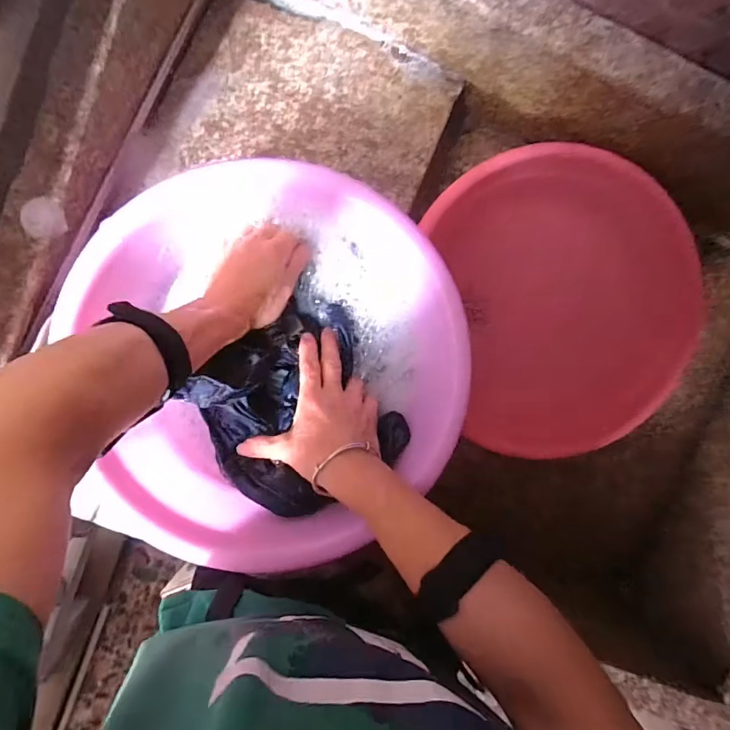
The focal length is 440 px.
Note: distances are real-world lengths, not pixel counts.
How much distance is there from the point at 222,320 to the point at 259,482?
0.145 meters

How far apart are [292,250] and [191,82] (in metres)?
0.249

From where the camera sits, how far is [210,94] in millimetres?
489

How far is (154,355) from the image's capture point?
10.60 inches

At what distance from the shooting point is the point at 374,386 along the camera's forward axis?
0.447 meters

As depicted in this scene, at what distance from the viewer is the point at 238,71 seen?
495mm

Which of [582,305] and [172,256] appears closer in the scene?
[172,256]

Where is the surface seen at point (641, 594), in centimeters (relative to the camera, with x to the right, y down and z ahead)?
(36.8, 30.6, 58.0)

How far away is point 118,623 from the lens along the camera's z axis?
499 millimetres

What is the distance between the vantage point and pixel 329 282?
17.10 inches

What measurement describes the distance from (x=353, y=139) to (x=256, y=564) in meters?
0.449

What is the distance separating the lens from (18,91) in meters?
0.390

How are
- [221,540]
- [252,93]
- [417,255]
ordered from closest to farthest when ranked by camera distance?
1. [221,540]
2. [417,255]
3. [252,93]

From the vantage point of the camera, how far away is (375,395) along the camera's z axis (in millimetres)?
447

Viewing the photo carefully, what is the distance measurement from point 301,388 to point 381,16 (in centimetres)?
40.7

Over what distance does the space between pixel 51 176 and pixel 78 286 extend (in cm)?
11.5

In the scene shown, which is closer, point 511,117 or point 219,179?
point 219,179

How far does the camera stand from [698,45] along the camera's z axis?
377mm

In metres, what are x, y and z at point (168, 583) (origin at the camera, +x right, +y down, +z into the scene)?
(-0.236, 0.262, 0.524)

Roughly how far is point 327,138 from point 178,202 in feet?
0.655

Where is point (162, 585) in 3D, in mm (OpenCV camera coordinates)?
(-247, 269, 532)

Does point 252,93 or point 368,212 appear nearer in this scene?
point 368,212

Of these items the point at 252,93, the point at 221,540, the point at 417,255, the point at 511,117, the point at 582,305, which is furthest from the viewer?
the point at 582,305
